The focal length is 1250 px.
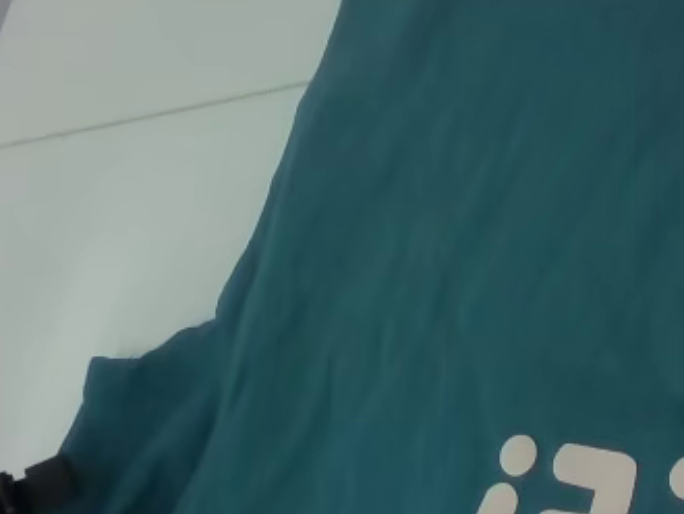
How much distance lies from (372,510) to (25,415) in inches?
10.25

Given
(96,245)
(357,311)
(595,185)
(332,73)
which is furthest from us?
(96,245)

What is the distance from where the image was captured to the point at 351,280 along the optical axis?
486 mm

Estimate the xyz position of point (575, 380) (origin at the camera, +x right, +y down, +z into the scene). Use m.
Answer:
(0.073, 0.038, 0.389)

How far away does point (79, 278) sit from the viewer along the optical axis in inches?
25.41

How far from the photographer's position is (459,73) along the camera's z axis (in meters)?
0.49

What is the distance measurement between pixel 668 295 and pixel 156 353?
25.8cm

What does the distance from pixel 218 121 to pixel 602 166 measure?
0.802 feet

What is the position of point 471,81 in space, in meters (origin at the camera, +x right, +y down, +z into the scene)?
(0.050, -0.067, 0.486)

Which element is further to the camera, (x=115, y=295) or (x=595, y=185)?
(x=115, y=295)

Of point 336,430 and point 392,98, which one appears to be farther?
point 392,98

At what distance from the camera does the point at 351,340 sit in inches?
18.49

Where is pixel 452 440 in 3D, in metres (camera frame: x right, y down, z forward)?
(0.037, 0.061, 0.415)

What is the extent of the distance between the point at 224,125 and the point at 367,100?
103mm

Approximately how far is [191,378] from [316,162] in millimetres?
106

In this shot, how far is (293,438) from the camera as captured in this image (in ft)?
1.53

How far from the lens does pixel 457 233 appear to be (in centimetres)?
45.5

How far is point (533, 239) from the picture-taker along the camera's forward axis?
427 mm

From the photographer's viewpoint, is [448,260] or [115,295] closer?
[448,260]

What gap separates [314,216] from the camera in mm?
519

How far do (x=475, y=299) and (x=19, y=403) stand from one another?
0.30 meters

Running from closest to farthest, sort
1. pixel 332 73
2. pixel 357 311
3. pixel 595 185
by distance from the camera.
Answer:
pixel 595 185 → pixel 357 311 → pixel 332 73

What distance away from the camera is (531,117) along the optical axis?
45.4cm
